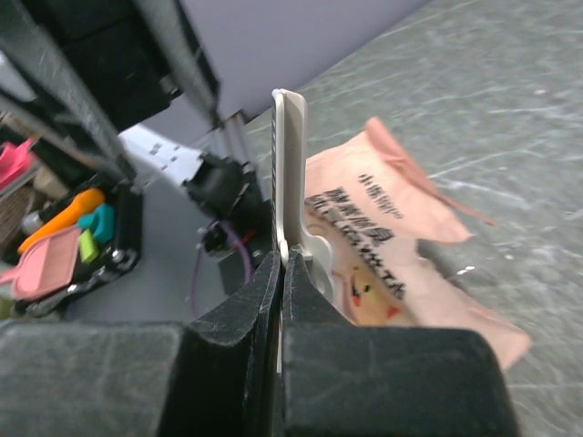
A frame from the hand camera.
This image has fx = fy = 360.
- how far away is point column 109, row 134 from the camera in this shot
Tell me briefly.
- Somewhere near 15 centimetres.
- how far away is point column 46, row 277 from the camera in this shot
Tell me briefly.
- Somewhere near 70 centimetres.
- how far away is point column 230, row 116 from the camera in this shot
Tell me briefly.
- Somewhere near 82 centimetres.
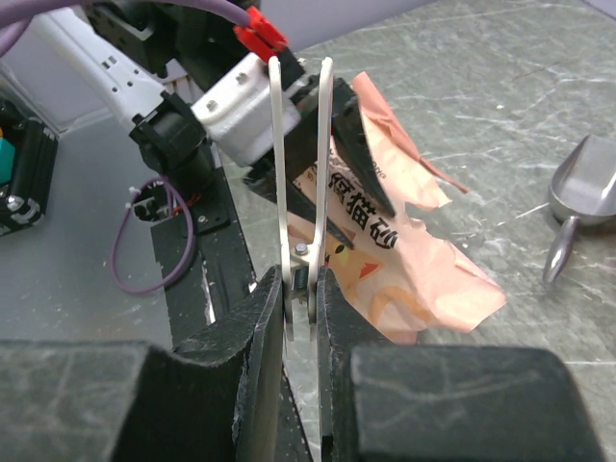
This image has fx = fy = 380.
- how far away is point column 465, row 122 from the camera in this shot
Tell me briefly.
- Somewhere near 57 centimetres.
- how far away is point column 524, row 239 from the camera in this shot
Tell me briefly.
- Somewhere near 46 centimetres.
- how far away is point column 92, row 100 from the camera in this shot
Tell me briefly.
- Somewhere near 72 centimetres.
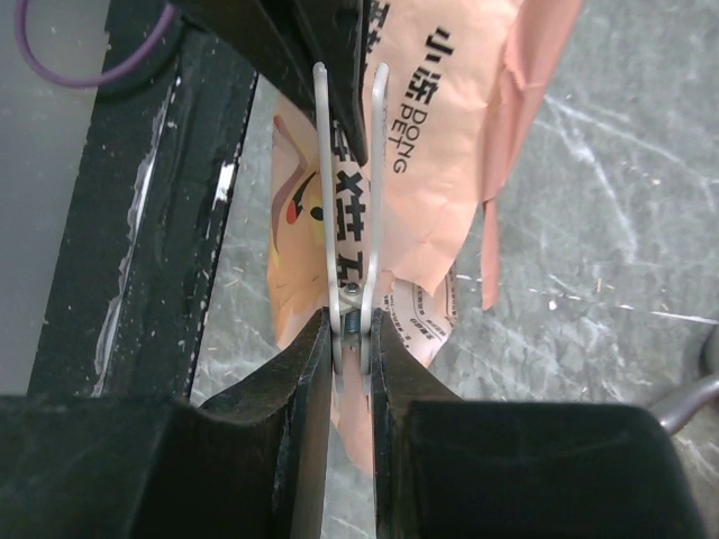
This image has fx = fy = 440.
- how far away is point column 470, row 259 from the camera in this shot
Tell me briefly.
- Somewhere near 33 centimetres.
- how far away is point column 598, row 78 from the camera in this shot
Tell me briefly.
- Somewhere near 35 centimetres.
- how far away is point column 298, row 512 from the camera in this shot
Tell me briefly.
- Somewhere near 8 centimetres.
